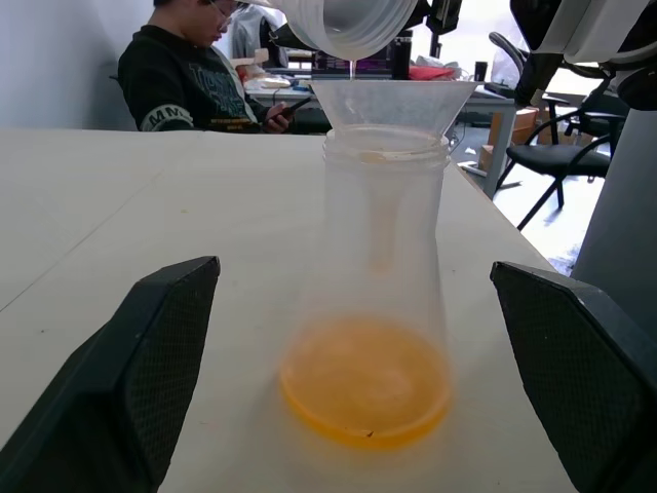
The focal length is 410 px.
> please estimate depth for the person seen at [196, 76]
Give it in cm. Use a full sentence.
Along the camera's viewing axis, the person seen at [196, 76] is 94.7 cm out.
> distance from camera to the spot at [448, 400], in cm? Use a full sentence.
The spot at [448, 400] lies at roughly 19.1 cm from the camera.
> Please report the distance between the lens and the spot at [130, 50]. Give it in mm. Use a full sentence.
The spot at [130, 50] appears at a camera distance of 891 mm.
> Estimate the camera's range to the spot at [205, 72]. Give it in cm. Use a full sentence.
The depth of the spot at [205, 72] is 98.0 cm.
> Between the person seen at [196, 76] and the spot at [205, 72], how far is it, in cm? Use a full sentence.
The distance from the spot at [205, 72] to the person seen at [196, 76] is 4.2 cm.
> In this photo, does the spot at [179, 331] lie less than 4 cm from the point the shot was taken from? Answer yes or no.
No.
